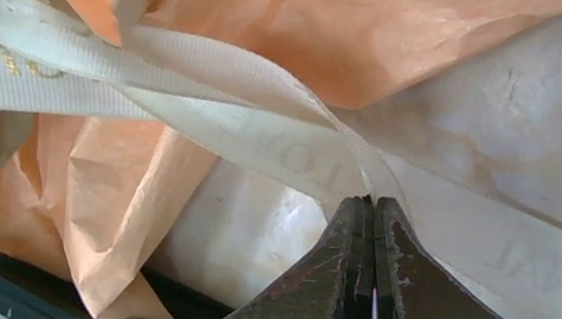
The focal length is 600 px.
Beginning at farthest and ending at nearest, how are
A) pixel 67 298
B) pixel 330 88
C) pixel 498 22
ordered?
pixel 67 298
pixel 330 88
pixel 498 22

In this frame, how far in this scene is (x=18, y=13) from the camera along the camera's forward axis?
0.146 metres

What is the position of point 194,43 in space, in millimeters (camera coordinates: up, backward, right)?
(27, -144, -19)

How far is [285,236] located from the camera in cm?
20.5

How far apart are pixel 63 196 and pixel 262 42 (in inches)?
3.08

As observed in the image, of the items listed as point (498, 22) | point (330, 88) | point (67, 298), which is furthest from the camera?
point (67, 298)

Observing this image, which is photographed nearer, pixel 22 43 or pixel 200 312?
pixel 22 43

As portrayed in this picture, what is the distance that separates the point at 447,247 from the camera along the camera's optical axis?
17.5 cm

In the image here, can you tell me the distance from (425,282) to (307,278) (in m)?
0.018

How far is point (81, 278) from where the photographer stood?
0.191 m

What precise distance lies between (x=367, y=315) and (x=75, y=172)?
114mm

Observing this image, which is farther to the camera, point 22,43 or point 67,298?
point 67,298

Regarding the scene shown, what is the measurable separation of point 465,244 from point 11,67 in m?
0.126

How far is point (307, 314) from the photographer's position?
81 millimetres

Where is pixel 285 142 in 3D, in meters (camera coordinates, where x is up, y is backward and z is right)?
(0.004, -0.148, 0.002)

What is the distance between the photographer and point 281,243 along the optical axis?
0.676 ft

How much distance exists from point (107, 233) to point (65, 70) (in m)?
0.057

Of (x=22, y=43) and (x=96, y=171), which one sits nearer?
(x=22, y=43)

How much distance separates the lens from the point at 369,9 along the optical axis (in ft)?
0.522

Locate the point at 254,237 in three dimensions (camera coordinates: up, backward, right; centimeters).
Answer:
(-2.7, -21.2, -0.8)

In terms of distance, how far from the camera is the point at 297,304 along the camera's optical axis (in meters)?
0.084

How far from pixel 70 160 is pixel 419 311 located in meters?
0.135

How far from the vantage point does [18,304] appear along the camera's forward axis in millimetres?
221
